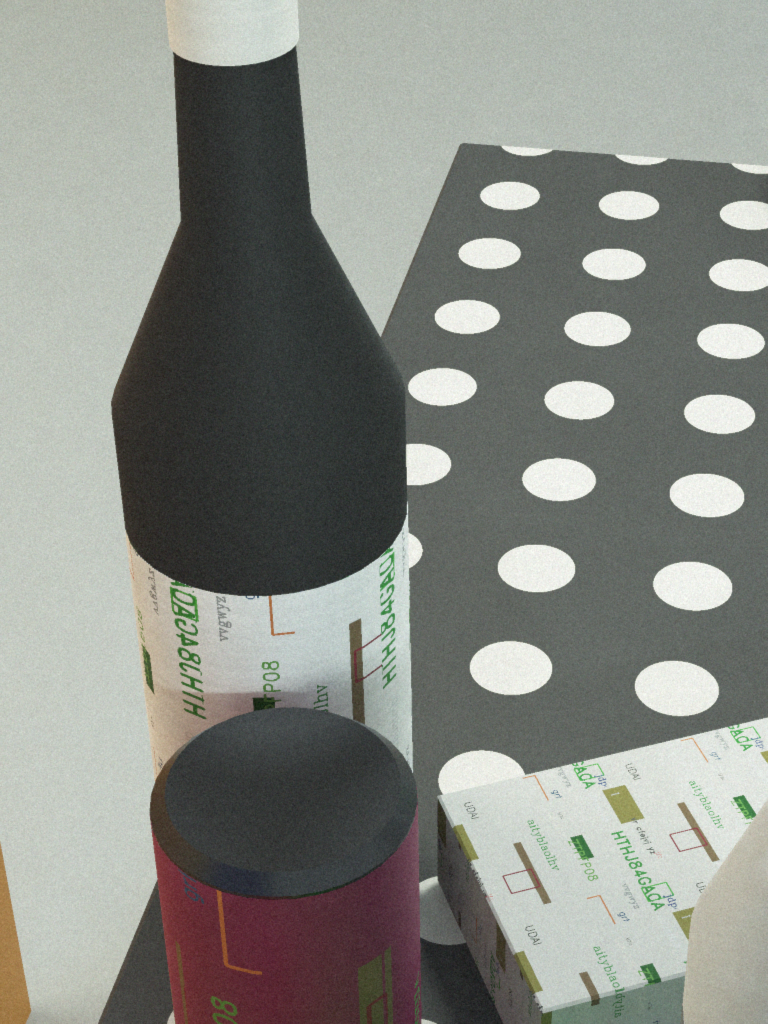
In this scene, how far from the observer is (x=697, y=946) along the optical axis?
1.455ft

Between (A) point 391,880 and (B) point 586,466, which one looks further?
(B) point 586,466

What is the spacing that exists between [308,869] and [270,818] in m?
0.02

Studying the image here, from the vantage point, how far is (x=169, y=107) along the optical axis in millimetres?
2860

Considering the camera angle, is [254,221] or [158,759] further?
[158,759]

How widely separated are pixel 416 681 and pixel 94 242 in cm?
190.2

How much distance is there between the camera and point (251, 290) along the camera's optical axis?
499mm

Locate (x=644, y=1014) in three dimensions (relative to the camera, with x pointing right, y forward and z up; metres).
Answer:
(0.072, 0.577, -0.139)

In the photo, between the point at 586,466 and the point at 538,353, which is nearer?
the point at 586,466

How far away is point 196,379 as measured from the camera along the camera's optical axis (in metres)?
0.51

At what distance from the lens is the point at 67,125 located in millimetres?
2822

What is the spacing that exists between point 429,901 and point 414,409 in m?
0.28

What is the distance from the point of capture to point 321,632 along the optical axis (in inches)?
21.31

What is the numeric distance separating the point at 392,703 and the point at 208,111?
7.09 inches

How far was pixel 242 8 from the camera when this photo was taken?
18.19 inches

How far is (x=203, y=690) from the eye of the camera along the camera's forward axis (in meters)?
0.55

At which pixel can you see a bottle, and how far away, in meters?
(259, 421), 0.506 meters

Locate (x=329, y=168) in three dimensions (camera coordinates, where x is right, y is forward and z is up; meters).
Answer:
(-0.071, 2.703, 0.444)
